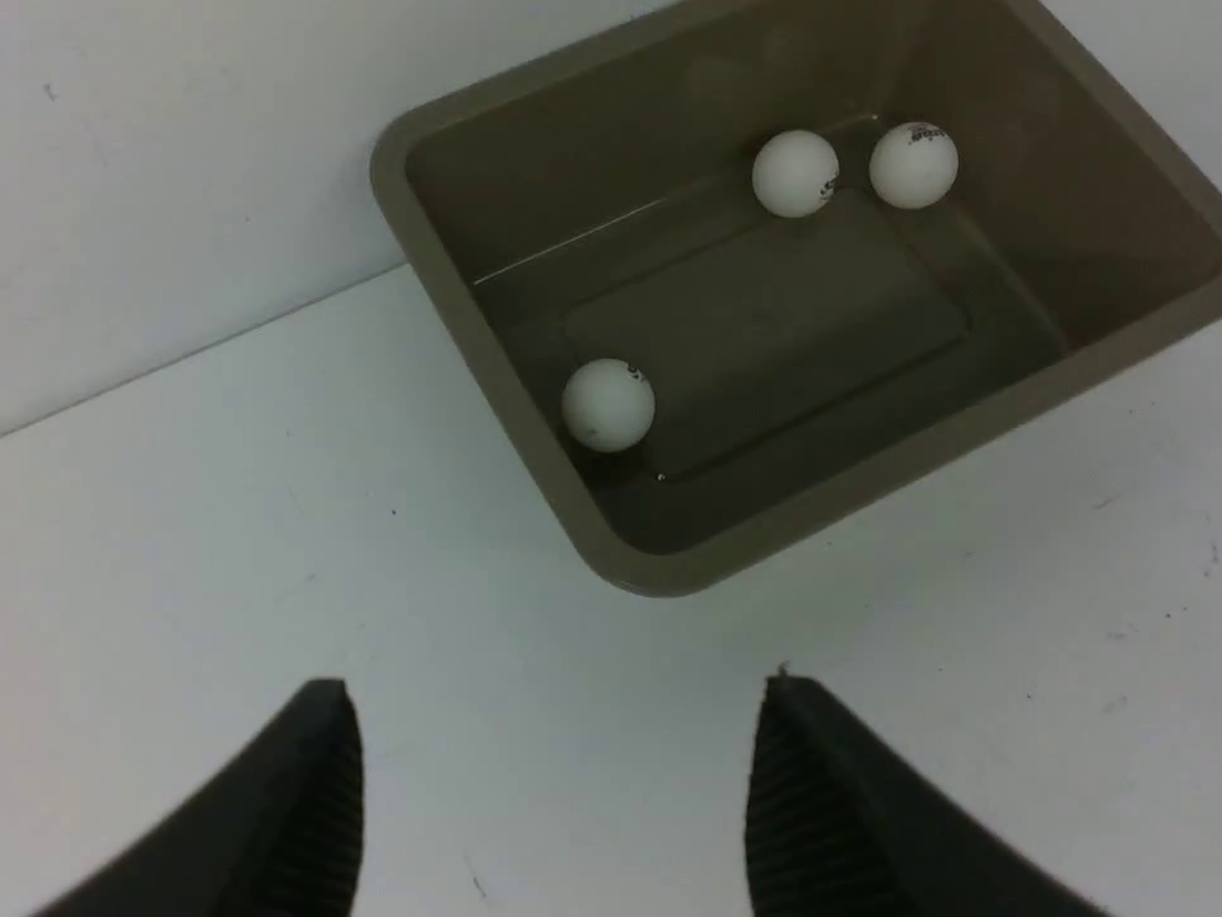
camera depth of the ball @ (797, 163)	52.4 cm
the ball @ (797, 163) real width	3.8 cm
